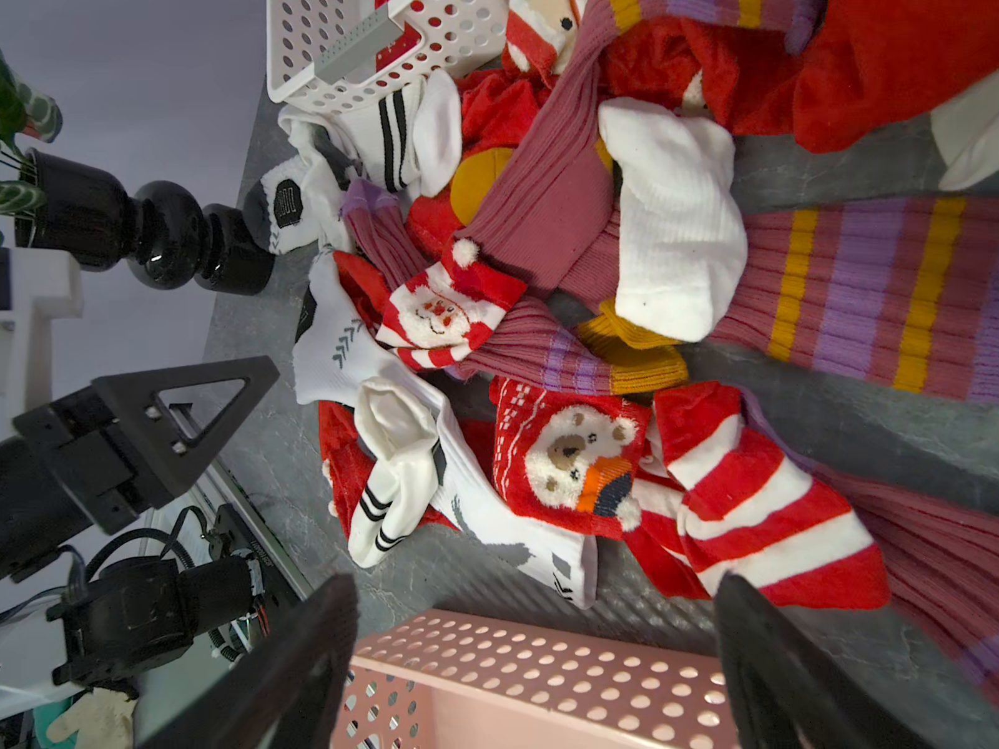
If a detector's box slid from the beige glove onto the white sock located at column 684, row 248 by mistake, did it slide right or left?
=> right
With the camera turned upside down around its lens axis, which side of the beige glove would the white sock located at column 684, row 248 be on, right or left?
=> left
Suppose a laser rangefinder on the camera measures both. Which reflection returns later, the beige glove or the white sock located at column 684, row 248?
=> the beige glove
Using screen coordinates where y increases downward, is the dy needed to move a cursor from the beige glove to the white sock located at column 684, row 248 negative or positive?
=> negative
